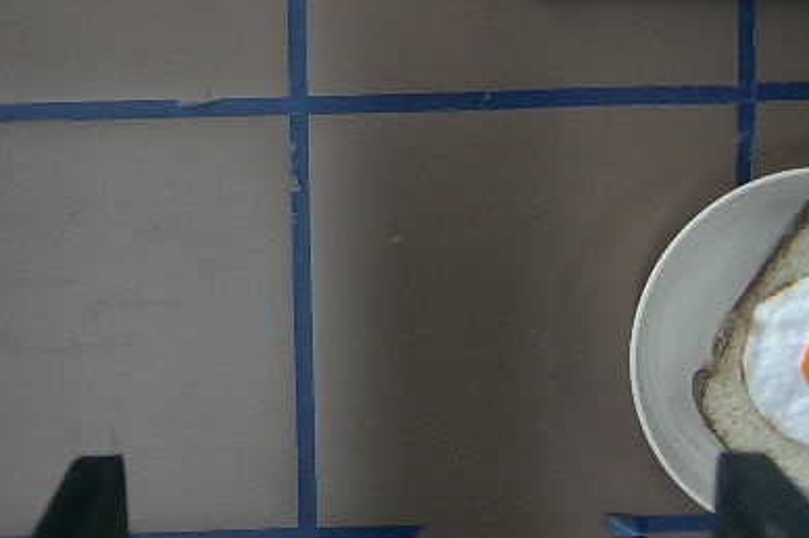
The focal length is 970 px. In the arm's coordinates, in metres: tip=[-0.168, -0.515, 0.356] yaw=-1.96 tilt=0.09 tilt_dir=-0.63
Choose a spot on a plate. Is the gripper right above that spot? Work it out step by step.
Plate: pixel (664, 349)
Where the gripper would land: (353, 220)
Offset right in the image ≈ 0.165 m
Offset up in the image ≈ -0.073 m
Image right, in the arm's axes = (cos(yaw), sin(yaw)) = (cos(-1.96), sin(-1.96)) = (-0.379, -0.925)
Image up, in the arm's axes = (-sin(yaw), cos(yaw)) = (0.925, -0.379)
Move = offset right × image right + offset up × image up = 0.165 × (-0.379, -0.925) + (-0.073) × (0.925, -0.379) = (-0.130, -0.125) m
Goal = tip + move = (-0.168, -0.515) + (-0.130, -0.125) = (-0.298, -0.640) m
Distance to move = √((-0.130)² + (-0.125)²) = 0.180 m
Lined up (within 0.02 m)? 0.180 ≥ 0.02, so no
